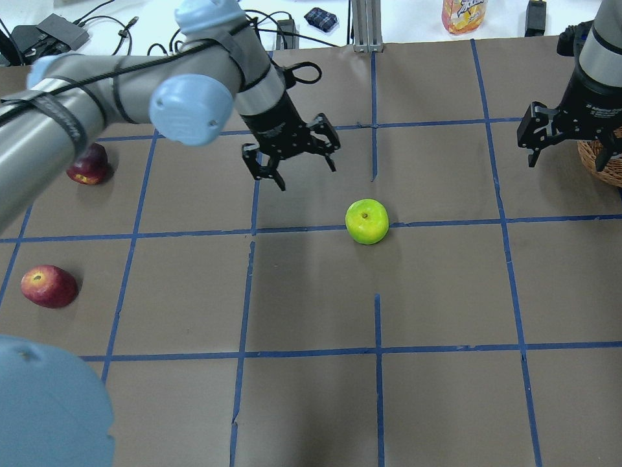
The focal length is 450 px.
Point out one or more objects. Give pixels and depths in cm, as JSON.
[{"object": "aluminium frame post", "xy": [367, 24], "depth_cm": 99.5}]
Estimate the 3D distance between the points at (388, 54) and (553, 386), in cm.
78.2
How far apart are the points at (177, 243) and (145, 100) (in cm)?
46.6
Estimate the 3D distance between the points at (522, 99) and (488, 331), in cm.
52.1
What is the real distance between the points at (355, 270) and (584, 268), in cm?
42.0
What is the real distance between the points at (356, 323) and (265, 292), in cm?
18.0
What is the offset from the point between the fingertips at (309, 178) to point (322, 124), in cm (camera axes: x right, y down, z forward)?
3.1, -6.9, -9.4
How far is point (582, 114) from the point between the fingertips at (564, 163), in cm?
13.0
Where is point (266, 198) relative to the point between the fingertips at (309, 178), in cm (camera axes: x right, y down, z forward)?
-10.7, 2.4, 15.2
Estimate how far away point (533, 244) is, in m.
0.856
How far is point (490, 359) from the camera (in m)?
0.770
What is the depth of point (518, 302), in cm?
80.6
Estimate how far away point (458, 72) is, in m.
1.032
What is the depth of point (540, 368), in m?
0.759
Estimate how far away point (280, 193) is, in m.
0.926
